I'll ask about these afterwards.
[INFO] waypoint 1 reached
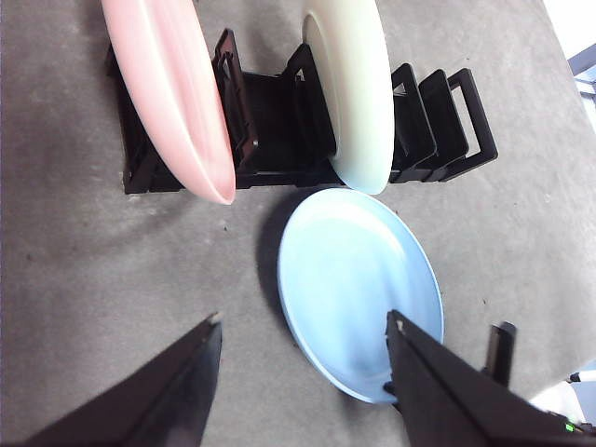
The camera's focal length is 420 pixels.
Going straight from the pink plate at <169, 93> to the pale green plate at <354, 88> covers 5 inches.
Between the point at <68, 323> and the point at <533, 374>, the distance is 21 inches.
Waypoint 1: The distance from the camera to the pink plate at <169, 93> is 8 inches.
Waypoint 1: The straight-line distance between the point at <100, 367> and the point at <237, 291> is 5 inches.
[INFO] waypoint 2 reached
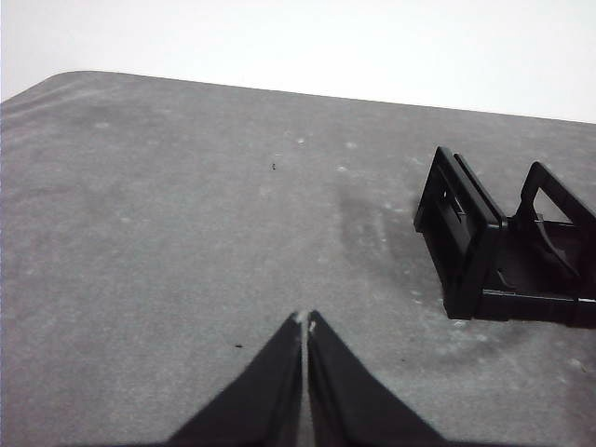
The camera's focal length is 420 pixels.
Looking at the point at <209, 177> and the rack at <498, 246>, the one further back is the point at <209, 177>.
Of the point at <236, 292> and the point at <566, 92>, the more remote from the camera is the point at <566, 92>.
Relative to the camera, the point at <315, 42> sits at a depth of 26 inches.
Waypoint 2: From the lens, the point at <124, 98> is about 24 inches away.
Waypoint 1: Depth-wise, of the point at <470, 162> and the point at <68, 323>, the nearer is the point at <68, 323>.
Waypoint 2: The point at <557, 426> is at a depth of 9 inches.
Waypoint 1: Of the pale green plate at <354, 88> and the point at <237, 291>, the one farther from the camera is the point at <237, 291>.
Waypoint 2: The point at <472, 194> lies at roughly 11 inches from the camera.
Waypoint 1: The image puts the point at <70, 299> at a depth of 12 inches.
